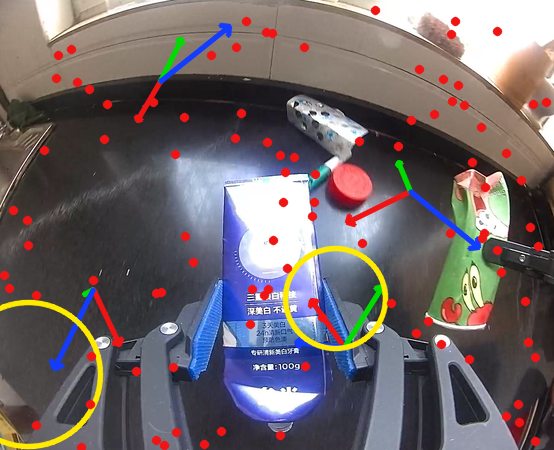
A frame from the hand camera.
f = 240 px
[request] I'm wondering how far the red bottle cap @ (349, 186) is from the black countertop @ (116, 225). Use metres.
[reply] 0.281 meters
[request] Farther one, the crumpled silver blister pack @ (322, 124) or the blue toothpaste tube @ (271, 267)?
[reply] the crumpled silver blister pack
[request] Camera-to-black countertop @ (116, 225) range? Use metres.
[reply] 0.227 meters
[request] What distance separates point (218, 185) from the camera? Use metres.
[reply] 0.267 meters
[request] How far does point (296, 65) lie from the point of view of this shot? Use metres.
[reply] 0.278 meters
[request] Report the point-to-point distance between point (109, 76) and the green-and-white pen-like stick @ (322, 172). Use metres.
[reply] 0.414 meters
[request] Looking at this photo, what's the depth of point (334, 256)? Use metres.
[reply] 0.245 meters
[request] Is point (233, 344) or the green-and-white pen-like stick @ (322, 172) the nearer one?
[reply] point (233, 344)
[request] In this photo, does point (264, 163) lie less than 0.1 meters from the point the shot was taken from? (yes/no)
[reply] no
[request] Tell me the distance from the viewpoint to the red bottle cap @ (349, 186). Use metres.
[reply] 0.271 meters
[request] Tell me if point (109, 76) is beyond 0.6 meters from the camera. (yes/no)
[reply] no
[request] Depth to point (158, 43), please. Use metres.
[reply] 0.241 meters
